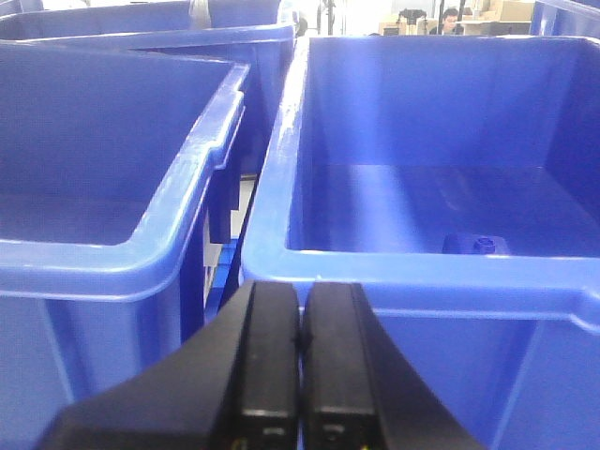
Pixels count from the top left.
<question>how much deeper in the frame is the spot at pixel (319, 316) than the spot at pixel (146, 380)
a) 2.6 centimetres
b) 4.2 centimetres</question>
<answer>a) 2.6 centimetres</answer>
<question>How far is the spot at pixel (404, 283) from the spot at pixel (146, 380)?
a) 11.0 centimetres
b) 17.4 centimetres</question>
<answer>a) 11.0 centimetres</answer>
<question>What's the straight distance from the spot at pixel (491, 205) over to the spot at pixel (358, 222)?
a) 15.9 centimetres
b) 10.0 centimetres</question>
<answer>a) 15.9 centimetres</answer>
